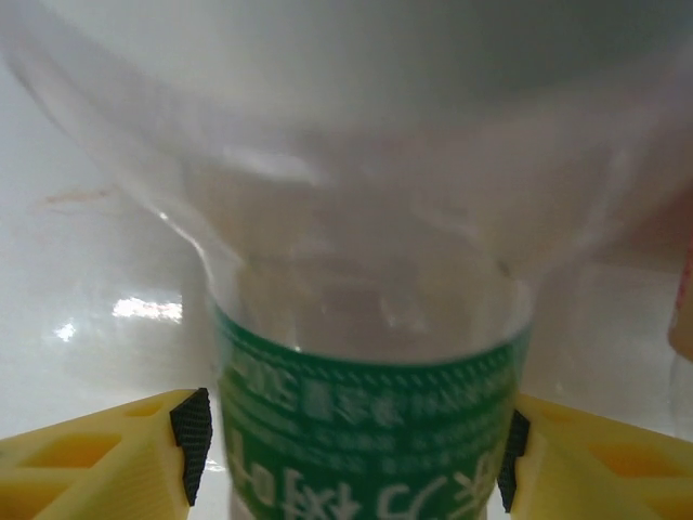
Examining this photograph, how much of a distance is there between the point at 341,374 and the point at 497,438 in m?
0.031

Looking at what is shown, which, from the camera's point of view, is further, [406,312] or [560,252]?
[560,252]

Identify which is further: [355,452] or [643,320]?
[643,320]

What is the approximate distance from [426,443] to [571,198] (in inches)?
2.17

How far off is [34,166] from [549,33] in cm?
10.2

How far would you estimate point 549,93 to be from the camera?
78mm

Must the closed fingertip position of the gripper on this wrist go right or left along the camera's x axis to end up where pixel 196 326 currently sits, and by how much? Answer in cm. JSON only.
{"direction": "left", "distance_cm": 3.5}

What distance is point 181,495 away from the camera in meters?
0.080

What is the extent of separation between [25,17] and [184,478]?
91mm

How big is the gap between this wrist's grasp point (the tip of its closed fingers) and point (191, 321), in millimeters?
41

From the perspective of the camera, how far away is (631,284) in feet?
0.279

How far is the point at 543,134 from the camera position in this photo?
0.080 m

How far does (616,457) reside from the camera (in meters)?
0.071

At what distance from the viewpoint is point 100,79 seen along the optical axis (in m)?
0.080

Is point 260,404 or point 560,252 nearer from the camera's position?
point 260,404

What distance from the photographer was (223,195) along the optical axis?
3.32 inches

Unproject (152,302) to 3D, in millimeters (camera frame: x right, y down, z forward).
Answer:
(-43, 10, 94)

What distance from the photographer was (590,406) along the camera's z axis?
0.312ft

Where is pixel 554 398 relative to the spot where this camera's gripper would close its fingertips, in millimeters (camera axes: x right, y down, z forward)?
(46, -3, 1)

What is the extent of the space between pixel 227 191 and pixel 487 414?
0.062m

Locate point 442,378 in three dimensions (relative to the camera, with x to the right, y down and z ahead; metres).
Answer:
(0.014, 0.017, 0.060)

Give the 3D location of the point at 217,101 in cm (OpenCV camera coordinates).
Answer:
(-2.4, -3.0, 8.0)

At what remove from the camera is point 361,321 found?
61mm

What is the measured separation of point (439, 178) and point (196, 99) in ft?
0.160
